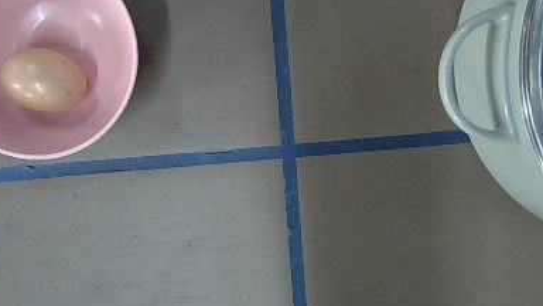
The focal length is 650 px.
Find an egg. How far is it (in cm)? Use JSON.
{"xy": [41, 78], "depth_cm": 43.5}
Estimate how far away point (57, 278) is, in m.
0.49
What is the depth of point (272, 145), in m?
0.47
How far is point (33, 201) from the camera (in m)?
0.49
